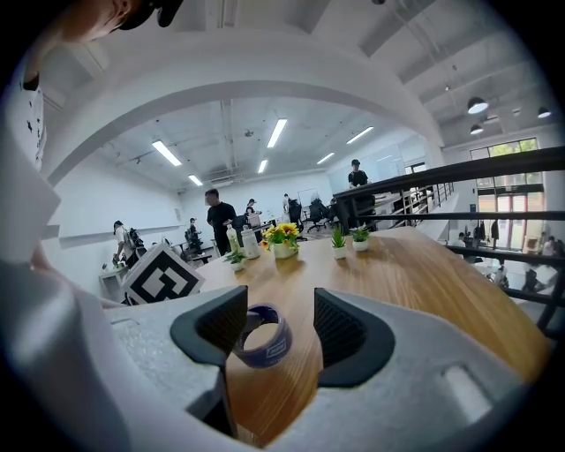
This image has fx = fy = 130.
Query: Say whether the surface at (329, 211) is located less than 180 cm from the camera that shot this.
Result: no
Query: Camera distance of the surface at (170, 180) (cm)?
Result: 427.2 cm
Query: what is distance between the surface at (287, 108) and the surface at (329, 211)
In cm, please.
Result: 322.9 cm
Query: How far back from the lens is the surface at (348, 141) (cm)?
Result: 412.1 cm
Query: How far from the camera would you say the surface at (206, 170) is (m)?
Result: 4.679 m
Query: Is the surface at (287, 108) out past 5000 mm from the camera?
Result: no
